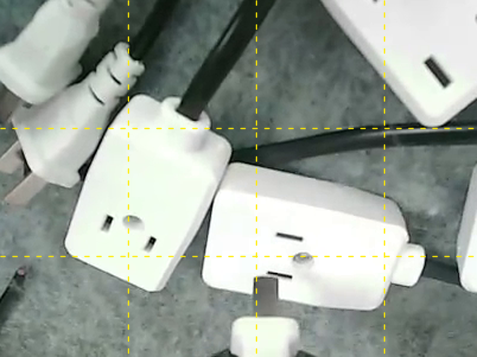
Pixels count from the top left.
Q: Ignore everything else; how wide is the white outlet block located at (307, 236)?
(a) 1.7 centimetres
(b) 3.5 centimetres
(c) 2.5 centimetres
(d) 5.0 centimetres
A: b
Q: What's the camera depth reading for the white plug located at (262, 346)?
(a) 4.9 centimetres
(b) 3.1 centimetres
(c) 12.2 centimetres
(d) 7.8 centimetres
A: c
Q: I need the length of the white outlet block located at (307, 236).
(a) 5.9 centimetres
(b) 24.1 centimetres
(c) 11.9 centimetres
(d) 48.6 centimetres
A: a
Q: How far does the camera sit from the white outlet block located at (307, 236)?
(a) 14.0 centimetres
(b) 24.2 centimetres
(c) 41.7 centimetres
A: a
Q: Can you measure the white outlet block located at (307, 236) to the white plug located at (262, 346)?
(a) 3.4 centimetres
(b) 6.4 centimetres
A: a
